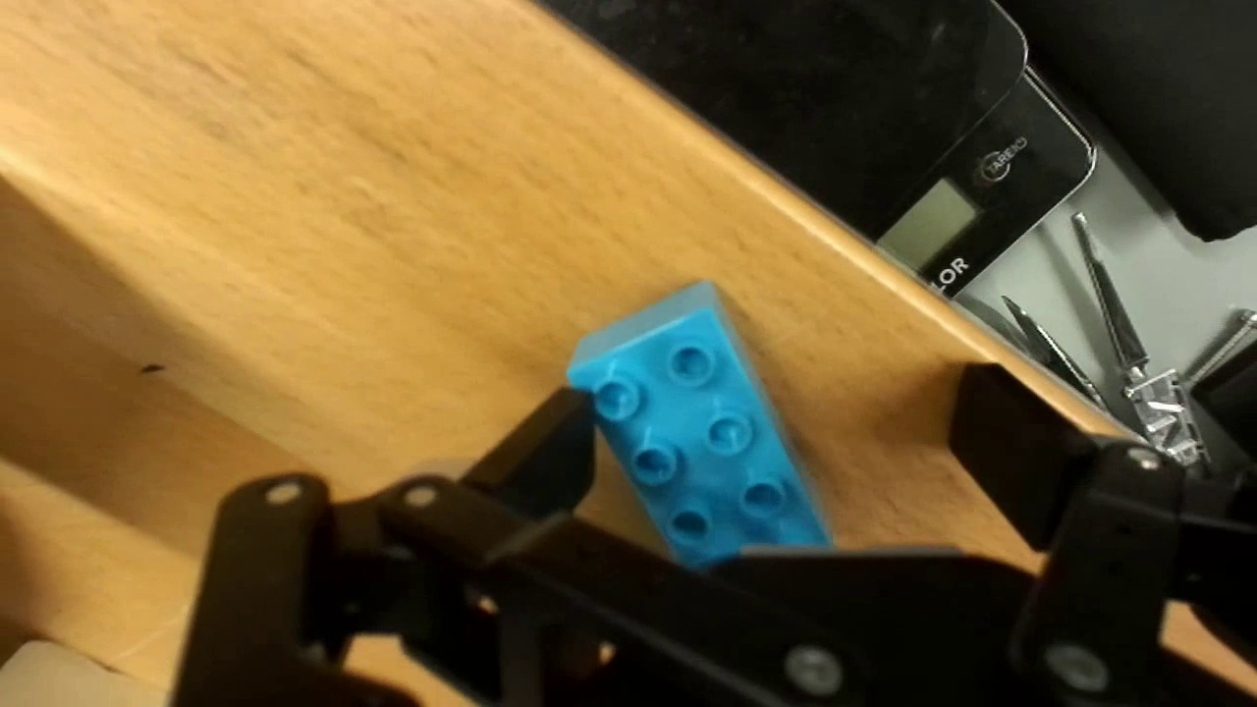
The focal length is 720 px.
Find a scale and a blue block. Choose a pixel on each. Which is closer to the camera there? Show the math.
Scale: at (879, 96), depth: about 25.3 cm
Blue block: at (687, 415), depth: about 14.5 cm
Compare the depths: 14.5 < 25.3
Closer: blue block
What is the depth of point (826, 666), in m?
0.07
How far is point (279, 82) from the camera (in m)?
0.14
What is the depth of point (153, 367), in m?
0.17
